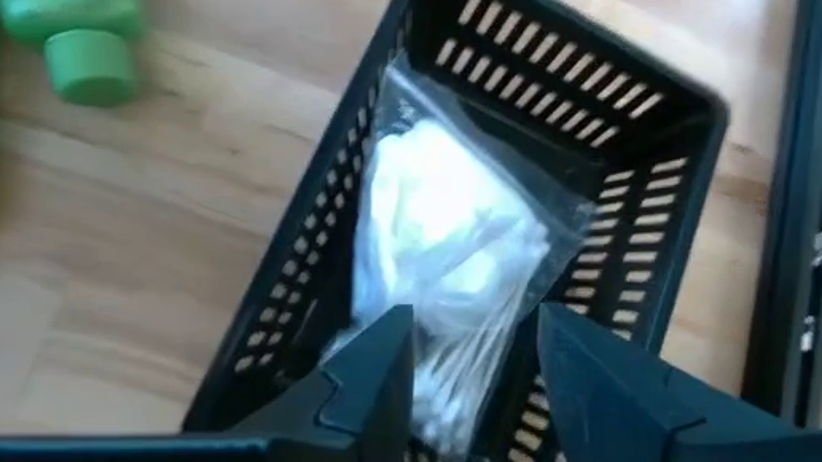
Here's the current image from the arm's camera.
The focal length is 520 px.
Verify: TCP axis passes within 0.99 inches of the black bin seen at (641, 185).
No.
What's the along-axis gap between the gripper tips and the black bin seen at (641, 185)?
Approx. 0.080 meters.
